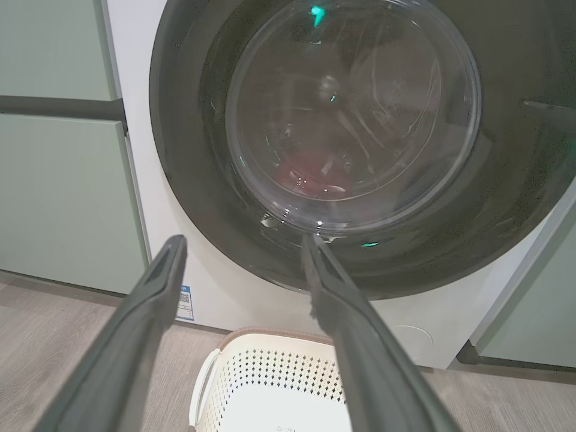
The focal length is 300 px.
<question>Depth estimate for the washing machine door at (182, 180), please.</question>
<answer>approx. 409 millimeters</answer>
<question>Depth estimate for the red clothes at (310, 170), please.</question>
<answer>approx. 445 millimeters</answer>
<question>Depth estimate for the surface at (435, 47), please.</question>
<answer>approx. 325 millimeters</answer>
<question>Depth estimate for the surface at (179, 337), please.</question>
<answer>approx. 666 millimeters</answer>
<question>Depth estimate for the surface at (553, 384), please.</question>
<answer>approx. 664 millimeters</answer>
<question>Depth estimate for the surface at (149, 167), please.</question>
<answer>approx. 439 millimeters</answer>
